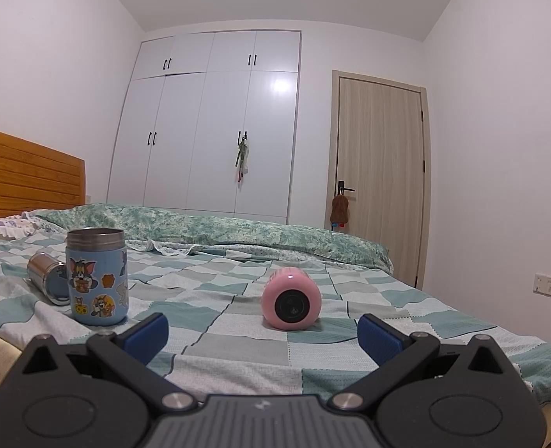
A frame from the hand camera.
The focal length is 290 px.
the point at (358, 72) farther than the point at (475, 238) by: 78.9 cm.
blue cup position in the image: (98, 280)
pink cup pixel: (291, 299)
